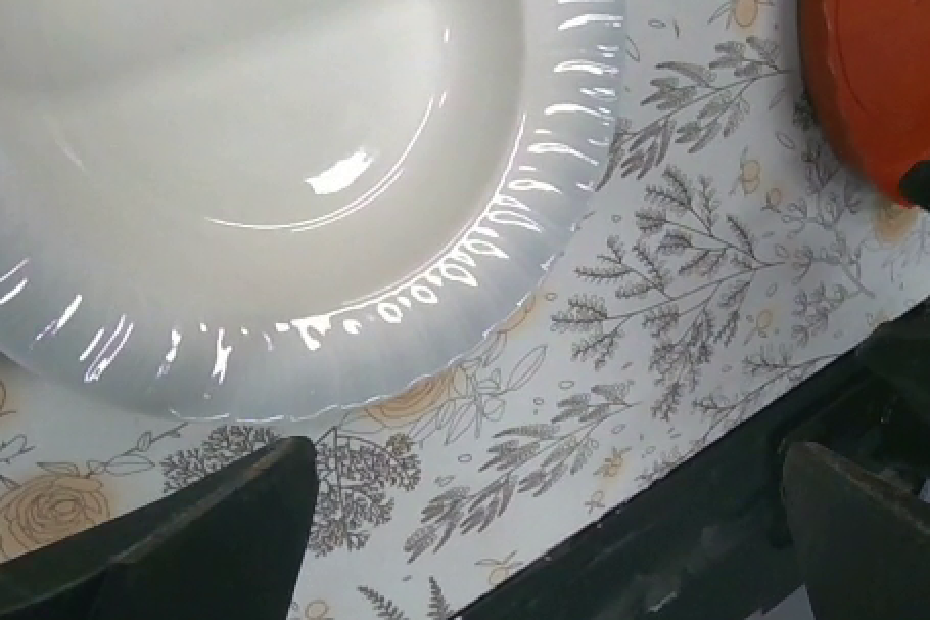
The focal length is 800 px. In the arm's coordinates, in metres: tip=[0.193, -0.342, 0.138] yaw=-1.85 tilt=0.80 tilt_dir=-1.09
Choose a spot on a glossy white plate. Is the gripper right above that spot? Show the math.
Glossy white plate: pixel (225, 111)
Spot straight below the gripper: (363, 343)
Gap right in the picture ~ -0.021 m
Gap up in the picture ~ 0.058 m
Picture right, in the arm's axes = (cos(yaw), sin(yaw)) = (cos(-1.85), sin(-1.85)) = (-0.276, -0.961)
Picture up, in the arm's axes = (-sin(yaw), cos(yaw)) = (0.961, -0.276)
Move = gap right * picture right + gap up * picture up = -0.021 * (-0.276, -0.961) + 0.058 * (0.961, -0.276) = (0.062, 0.004) m
Goal = tip + move = (0.193, -0.342) + (0.062, 0.004) = (0.255, -0.338) m
Distance to move = sqrt(0.062**2 + 0.004**2) = 0.062 m
Lined up (within 0.02 m)? 0.062 >= 0.02, so no
